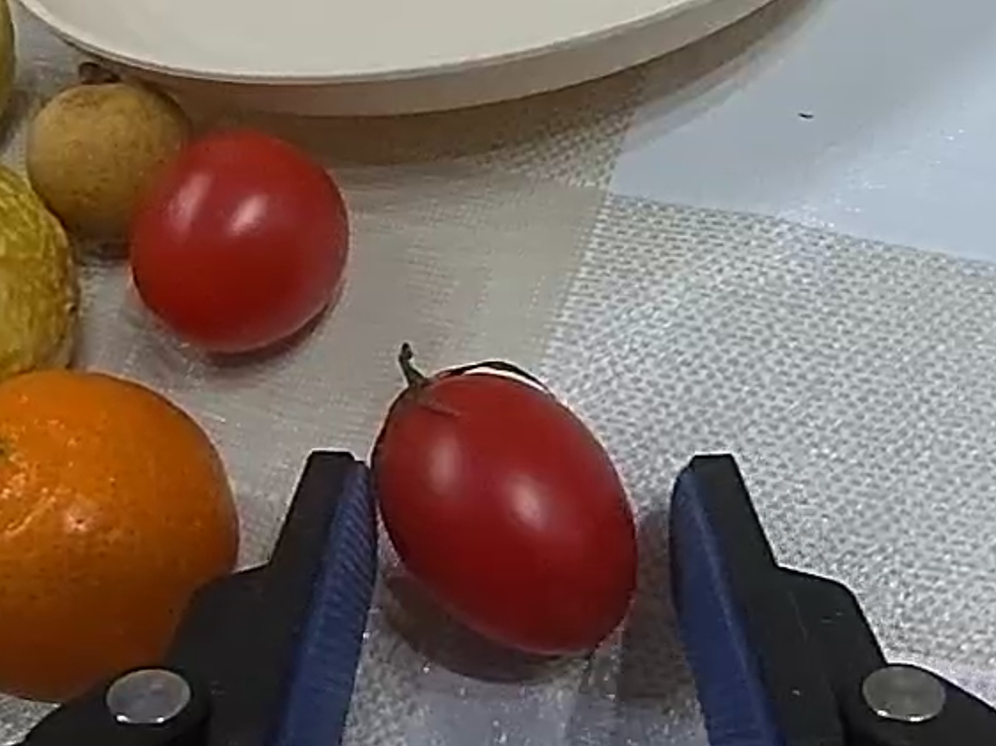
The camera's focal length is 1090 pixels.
Q1. To stop the round tomato at x=247, y=220 from being pushed sideways into the small red tomato at x=502, y=500, which side of the round tomato at x=247, y=220 should a stopper go on, right or left, as the camera sees it?
A1. Right.

Q2. If this camera image were flipped horizontally once, which side of the round tomato at x=247, y=220 would the small red tomato at x=502, y=500 be on: left or right?
A2. Left.

